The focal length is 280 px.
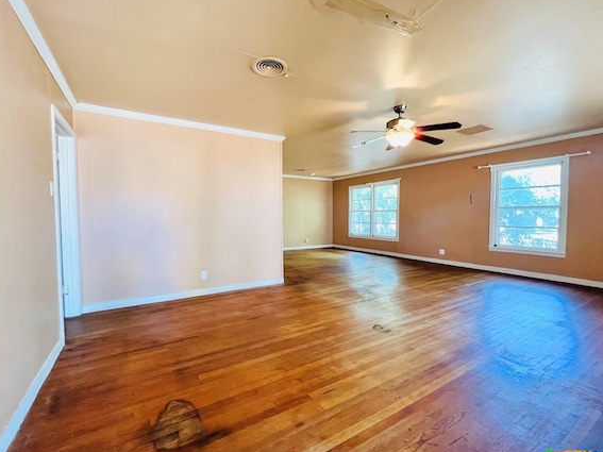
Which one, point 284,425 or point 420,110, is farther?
point 420,110

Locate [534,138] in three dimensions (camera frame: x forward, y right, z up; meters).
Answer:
(4.94, 4.10, 1.54)

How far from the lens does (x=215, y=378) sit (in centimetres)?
202

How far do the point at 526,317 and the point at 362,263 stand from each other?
150 inches

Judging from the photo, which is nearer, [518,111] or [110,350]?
[110,350]

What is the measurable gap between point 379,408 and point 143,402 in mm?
1479

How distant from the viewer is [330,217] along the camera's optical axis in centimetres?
1020

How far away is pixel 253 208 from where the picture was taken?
4508 millimetres

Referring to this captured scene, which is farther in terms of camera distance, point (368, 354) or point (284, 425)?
point (368, 354)

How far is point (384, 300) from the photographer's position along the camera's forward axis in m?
3.87

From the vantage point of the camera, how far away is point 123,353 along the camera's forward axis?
236cm

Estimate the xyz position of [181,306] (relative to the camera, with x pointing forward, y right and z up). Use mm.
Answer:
(3566, -1559, -1047)

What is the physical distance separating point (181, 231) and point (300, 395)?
2873 millimetres

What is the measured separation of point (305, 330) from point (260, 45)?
2.60 meters

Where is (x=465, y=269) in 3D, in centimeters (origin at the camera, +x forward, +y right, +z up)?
(603, 353, -94)

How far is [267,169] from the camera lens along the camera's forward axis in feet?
15.1

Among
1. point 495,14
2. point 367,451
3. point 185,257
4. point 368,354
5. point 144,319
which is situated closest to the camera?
point 367,451

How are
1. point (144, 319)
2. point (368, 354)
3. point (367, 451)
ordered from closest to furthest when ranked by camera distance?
point (367, 451)
point (368, 354)
point (144, 319)

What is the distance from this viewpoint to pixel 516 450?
4.62 feet

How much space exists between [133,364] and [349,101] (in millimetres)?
3335

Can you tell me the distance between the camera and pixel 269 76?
260cm

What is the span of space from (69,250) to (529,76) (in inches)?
201

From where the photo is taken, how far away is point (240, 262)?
4.42 meters
